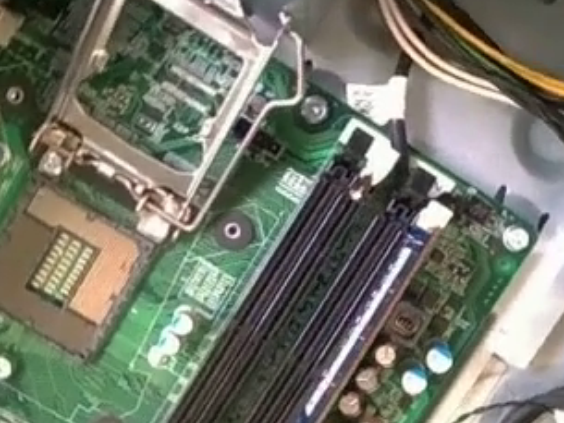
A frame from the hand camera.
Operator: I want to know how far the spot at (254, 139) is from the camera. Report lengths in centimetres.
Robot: 21.0 cm
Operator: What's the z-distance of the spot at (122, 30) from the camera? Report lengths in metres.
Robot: 0.215 m
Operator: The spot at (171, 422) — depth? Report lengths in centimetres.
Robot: 21.8 cm
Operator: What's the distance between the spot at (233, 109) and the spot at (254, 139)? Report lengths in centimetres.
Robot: 1.6 cm
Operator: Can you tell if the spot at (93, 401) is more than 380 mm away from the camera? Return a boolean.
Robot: False
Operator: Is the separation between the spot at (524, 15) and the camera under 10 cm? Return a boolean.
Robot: False
